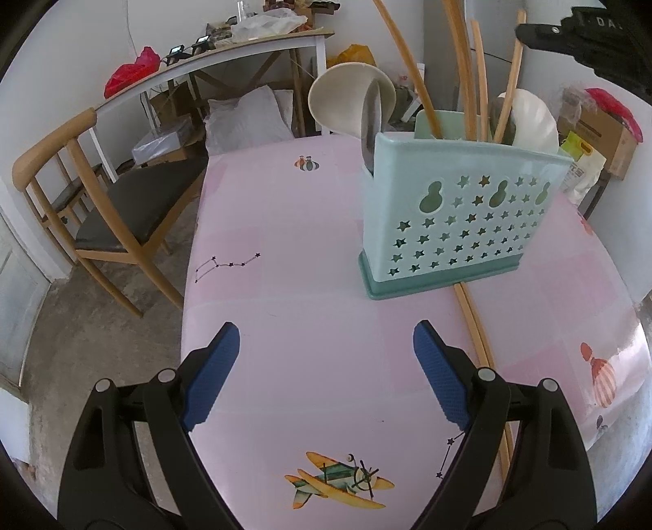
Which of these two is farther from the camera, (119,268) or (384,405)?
(119,268)

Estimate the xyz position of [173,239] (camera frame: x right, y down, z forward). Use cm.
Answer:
(-71.6, -9.3, 100.8)

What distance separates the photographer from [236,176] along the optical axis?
0.379m

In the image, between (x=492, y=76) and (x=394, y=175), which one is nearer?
(x=394, y=175)

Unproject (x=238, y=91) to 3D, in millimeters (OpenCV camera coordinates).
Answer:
(-629, -1196, 1406)

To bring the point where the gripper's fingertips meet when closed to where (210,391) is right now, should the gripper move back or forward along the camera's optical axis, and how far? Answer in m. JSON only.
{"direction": "back", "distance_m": 0.056}

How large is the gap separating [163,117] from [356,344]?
6.167 ft

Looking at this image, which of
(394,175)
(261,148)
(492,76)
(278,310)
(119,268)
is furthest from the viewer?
(492,76)

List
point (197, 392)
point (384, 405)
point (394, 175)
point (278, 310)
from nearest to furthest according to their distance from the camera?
1. point (197, 392)
2. point (394, 175)
3. point (384, 405)
4. point (278, 310)

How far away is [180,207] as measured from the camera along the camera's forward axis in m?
0.522

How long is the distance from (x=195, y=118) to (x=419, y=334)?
5.642 ft

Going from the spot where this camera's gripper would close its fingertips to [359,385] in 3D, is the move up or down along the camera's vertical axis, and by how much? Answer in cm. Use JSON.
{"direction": "down", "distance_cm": 5.9}

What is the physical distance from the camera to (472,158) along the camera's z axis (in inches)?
4.73

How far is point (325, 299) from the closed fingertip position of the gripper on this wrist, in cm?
8.9

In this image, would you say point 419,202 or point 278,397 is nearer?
point 419,202

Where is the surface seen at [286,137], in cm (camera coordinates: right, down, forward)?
(-24.1, -72.0, 134.5)

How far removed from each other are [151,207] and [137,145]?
0.909 meters

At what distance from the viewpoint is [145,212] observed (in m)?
0.448

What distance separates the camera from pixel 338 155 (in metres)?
0.399

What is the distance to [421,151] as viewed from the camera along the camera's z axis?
0.380ft

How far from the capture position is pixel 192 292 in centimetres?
23.6

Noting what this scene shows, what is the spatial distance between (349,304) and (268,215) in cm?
15.7

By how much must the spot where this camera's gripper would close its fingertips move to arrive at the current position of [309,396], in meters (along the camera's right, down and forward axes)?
(-0.013, 0.066, 0.034)

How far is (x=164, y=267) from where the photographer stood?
0.903 metres

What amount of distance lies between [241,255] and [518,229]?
28.0 cm

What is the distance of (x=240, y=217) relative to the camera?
303 mm

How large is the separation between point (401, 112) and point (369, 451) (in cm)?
209.7
